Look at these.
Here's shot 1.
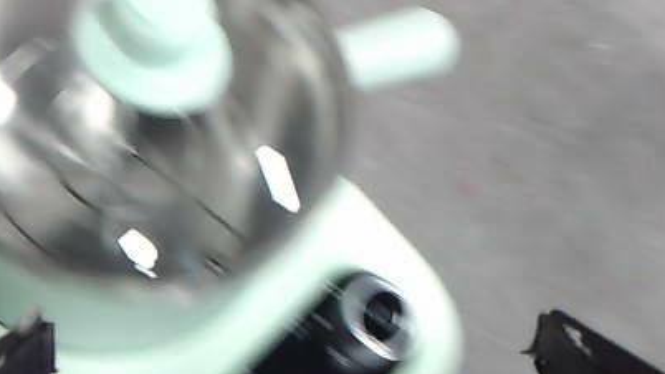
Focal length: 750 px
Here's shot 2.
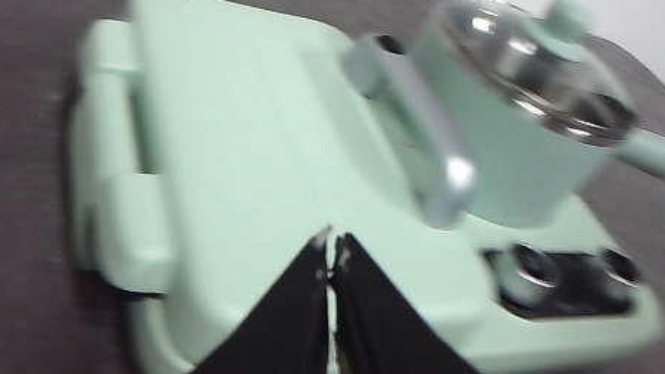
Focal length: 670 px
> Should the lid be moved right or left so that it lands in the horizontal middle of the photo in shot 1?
right
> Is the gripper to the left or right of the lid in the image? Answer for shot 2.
left
